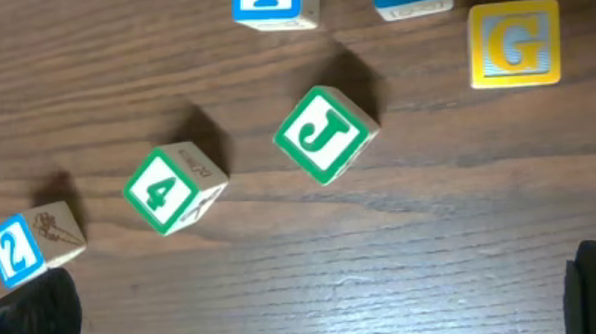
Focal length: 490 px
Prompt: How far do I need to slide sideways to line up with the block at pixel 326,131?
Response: right: 0.2 inches

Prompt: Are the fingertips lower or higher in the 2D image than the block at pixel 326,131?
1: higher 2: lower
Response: 2

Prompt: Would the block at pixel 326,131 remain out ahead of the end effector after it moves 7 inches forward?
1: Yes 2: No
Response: 2

